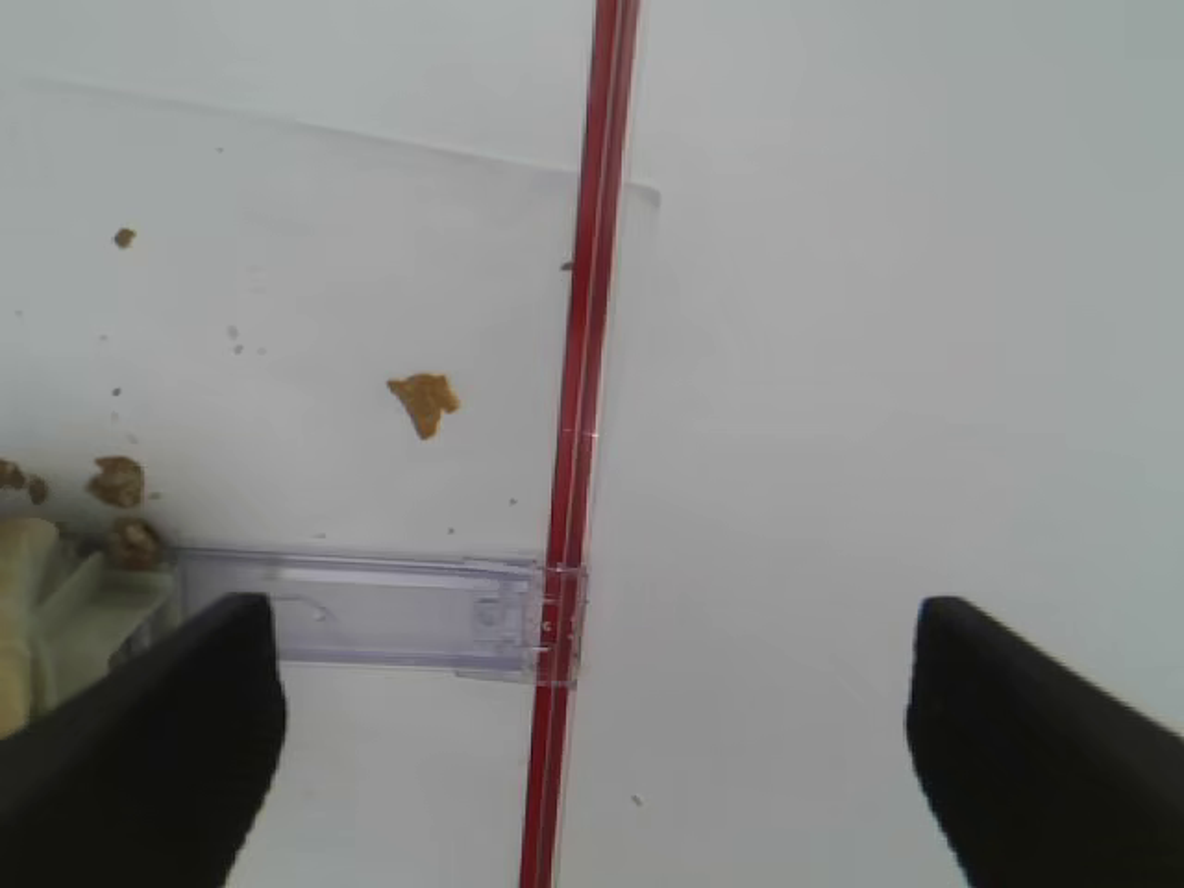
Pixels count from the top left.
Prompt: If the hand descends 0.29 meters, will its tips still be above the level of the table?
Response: No

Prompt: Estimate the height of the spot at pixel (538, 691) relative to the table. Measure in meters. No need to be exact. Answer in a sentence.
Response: The spot at pixel (538, 691) is 0.00 meters above the table.

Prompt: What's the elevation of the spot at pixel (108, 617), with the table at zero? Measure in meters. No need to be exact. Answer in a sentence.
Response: Measured up from the table, the spot at pixel (108, 617) is at 0.03 meters.

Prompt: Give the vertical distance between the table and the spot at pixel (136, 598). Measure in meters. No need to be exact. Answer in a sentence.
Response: Measured up from the table, the spot at pixel (136, 598) is at 0.02 meters.

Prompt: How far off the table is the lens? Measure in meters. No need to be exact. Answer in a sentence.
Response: The lens's height over the table is 0.24 meters.

